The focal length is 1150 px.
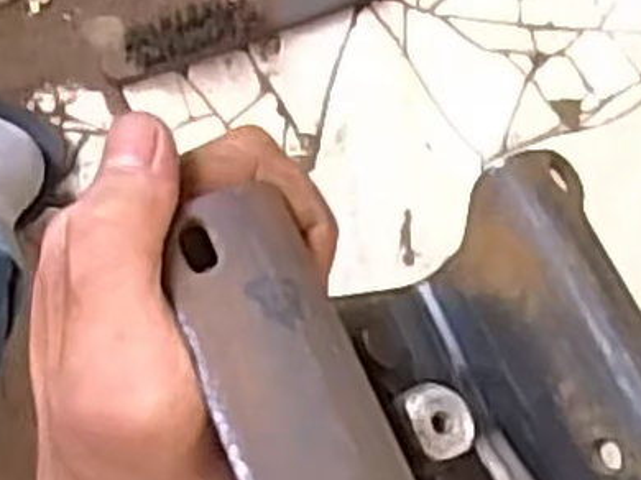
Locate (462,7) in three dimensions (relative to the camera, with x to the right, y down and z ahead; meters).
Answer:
(0.107, -0.174, 0.849)

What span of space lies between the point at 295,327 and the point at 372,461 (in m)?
0.029

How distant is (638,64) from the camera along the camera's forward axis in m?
0.851

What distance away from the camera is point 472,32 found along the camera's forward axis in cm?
84.5

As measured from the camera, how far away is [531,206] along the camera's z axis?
0.326m

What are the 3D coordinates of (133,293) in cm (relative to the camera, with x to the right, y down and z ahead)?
(-3.5, 1.0, 21.9)

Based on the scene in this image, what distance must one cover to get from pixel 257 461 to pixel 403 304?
0.137 metres

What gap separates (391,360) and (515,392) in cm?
3.5

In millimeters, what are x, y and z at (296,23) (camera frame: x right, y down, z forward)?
(-17, -157, 822)

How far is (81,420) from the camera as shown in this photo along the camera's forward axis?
0.221 metres

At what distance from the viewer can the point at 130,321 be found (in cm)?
21.8

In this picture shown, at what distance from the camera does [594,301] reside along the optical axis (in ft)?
1.034

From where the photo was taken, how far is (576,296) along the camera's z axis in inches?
12.45

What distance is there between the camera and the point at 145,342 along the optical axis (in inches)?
8.56

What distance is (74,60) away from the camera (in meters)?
0.819

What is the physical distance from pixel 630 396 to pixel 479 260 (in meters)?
0.058

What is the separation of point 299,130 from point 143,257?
0.600 metres

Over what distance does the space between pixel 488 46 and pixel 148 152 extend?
644 mm
